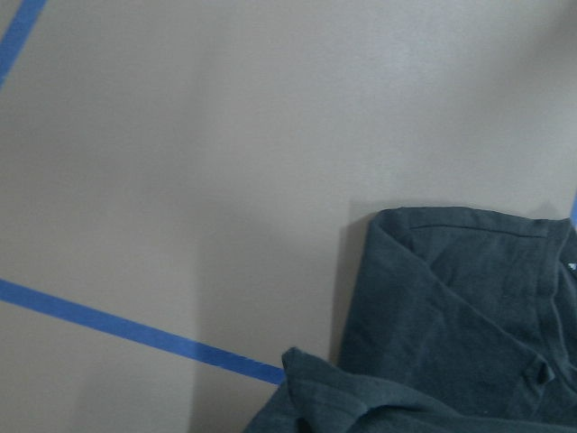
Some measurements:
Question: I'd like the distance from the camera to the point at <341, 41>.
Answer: I'd estimate 275 mm.

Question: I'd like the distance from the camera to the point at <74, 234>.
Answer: I'd estimate 223 mm.

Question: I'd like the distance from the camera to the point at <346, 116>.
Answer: I'd estimate 274 mm.

